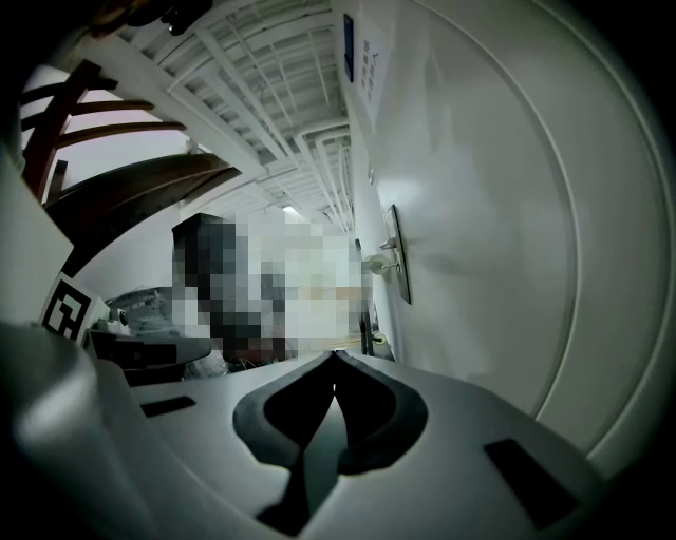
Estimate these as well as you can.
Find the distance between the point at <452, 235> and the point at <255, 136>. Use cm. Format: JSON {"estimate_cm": 214.5}
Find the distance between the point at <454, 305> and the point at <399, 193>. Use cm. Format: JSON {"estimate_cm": 32.3}
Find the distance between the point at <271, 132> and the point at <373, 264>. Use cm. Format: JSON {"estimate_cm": 153.0}
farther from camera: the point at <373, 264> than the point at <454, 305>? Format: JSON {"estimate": true}
